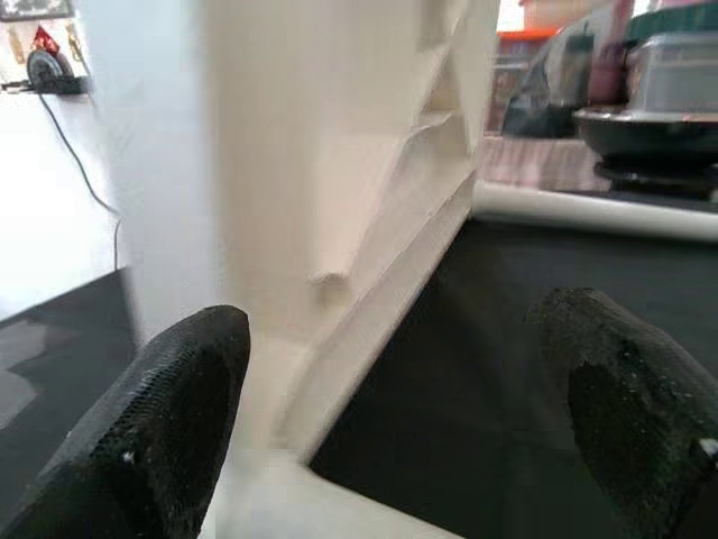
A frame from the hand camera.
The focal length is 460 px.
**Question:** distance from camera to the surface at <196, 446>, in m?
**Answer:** 0.074

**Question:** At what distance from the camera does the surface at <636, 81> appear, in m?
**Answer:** 0.942

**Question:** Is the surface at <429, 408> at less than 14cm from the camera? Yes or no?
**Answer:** no

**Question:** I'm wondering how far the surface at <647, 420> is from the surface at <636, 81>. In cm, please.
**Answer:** 110.6

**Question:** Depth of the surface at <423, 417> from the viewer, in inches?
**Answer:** 10.3

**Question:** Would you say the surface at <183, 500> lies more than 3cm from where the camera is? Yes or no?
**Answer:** yes

